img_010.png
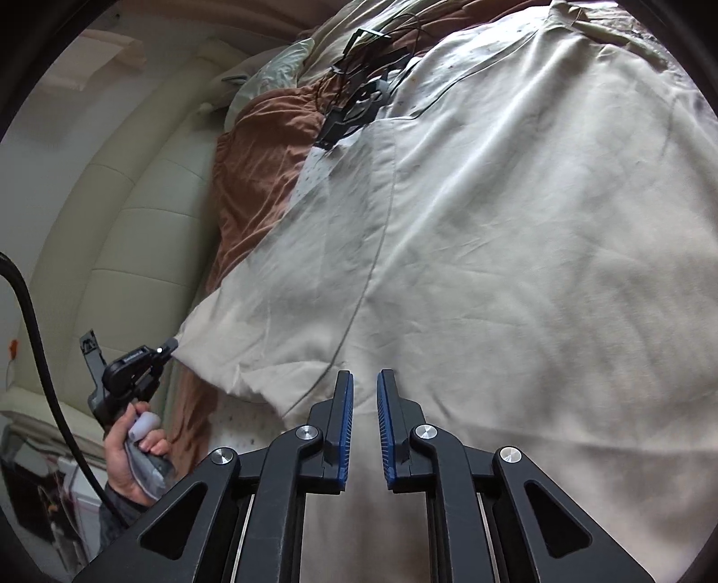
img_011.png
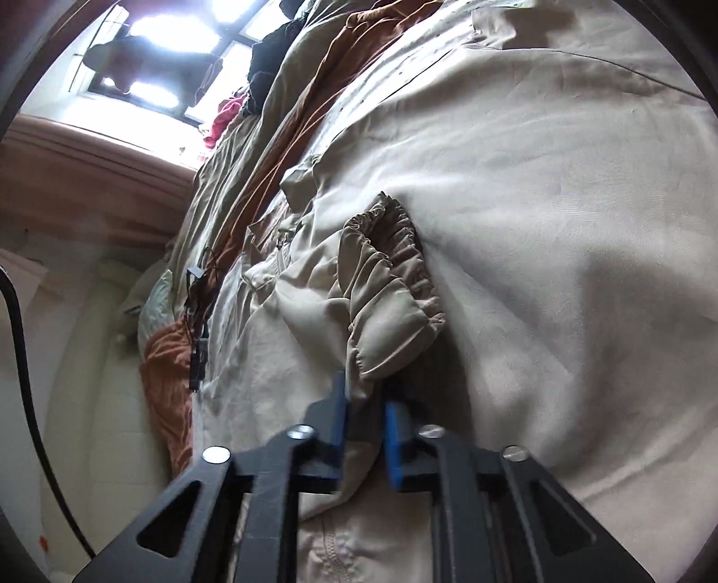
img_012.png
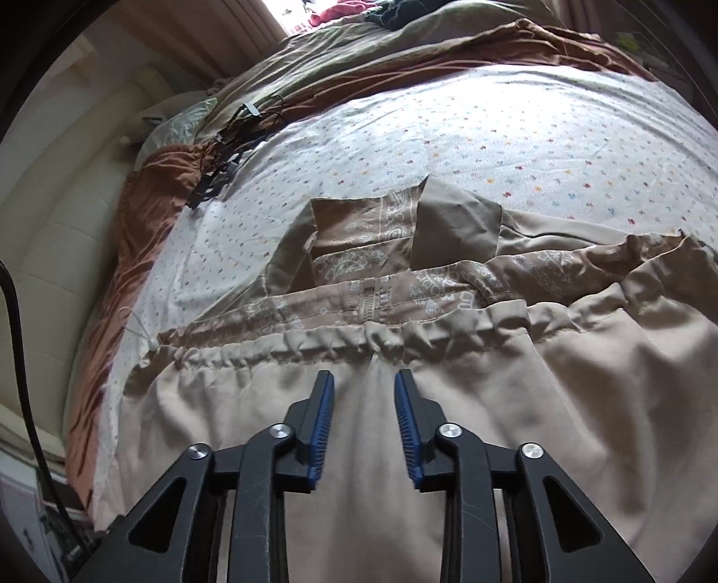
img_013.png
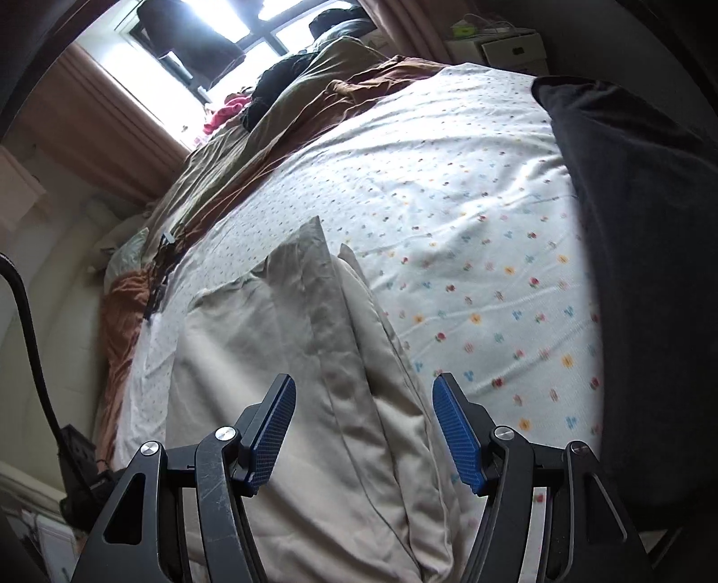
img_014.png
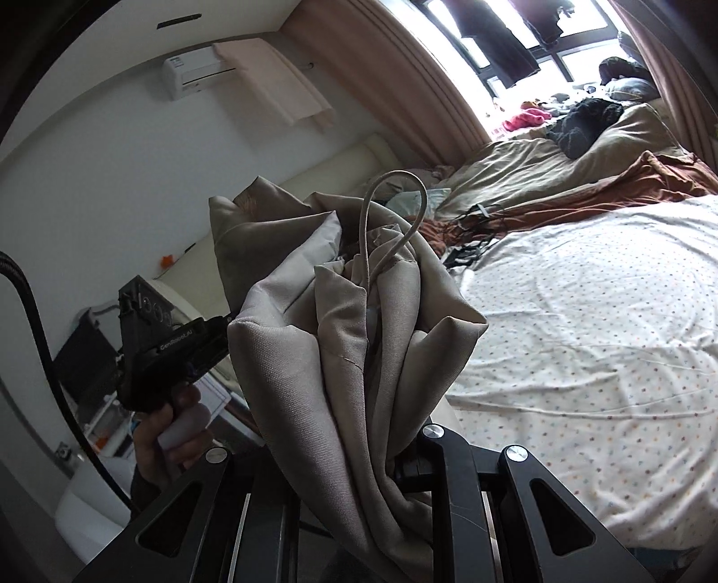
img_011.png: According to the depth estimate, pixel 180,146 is 101.8 cm from the camera.
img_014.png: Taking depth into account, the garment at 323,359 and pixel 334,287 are 2.3 cm apart.
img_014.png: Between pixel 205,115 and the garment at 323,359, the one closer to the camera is the garment at 323,359.
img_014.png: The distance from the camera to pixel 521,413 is 36.8 cm.
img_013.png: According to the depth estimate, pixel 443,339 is 20.7 cm from the camera.
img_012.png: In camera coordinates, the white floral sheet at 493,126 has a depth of 25.4 cm.
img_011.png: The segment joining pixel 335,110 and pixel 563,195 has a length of 37.1 cm.
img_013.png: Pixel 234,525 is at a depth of 4.1 cm.
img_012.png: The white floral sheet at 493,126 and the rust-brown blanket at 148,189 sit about 85.0 cm from each other.
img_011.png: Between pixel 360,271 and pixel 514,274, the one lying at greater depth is pixel 360,271.
